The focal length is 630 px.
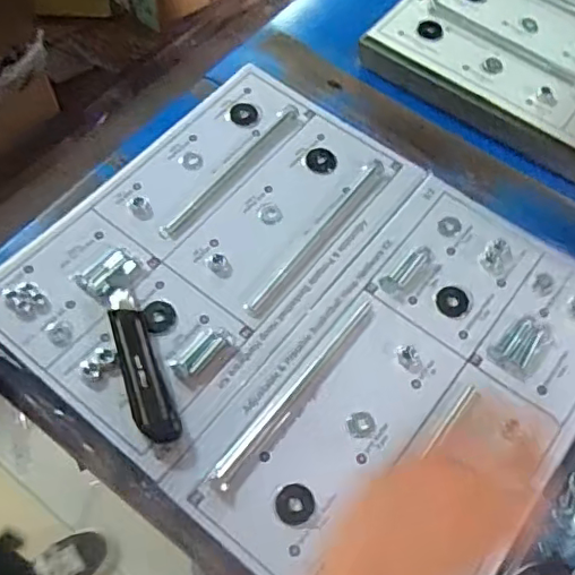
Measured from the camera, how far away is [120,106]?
6.497ft

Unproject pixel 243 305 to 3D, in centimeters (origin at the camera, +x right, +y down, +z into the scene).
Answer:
(-4.0, 1.6, 58.7)

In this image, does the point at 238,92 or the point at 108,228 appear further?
the point at 238,92

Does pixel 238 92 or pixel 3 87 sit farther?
pixel 3 87

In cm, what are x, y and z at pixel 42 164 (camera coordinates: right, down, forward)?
(-73.5, -36.9, 189.8)

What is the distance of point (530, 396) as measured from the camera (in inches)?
21.57

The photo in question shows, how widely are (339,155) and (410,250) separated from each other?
13.4cm

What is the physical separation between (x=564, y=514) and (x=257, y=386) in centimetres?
26.6

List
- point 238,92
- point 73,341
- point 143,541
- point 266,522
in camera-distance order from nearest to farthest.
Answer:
point 266,522 < point 73,341 < point 238,92 < point 143,541

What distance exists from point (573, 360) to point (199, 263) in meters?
0.356

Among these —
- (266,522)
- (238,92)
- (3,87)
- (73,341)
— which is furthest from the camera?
(3,87)

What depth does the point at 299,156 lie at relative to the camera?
2.211ft

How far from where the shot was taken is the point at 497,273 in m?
0.608

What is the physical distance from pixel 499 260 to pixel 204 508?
0.356 metres

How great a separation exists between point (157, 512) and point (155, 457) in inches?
1.71

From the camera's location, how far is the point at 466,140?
725 millimetres

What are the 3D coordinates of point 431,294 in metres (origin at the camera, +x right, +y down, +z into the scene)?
(0.137, 0.007, 0.599)

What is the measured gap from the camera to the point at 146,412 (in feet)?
1.704

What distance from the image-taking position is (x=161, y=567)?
4.472 ft

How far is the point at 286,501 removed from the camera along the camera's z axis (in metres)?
0.505

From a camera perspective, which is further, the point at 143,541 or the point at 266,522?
the point at 143,541

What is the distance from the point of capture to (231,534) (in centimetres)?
49.7

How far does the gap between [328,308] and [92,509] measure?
106.7 cm
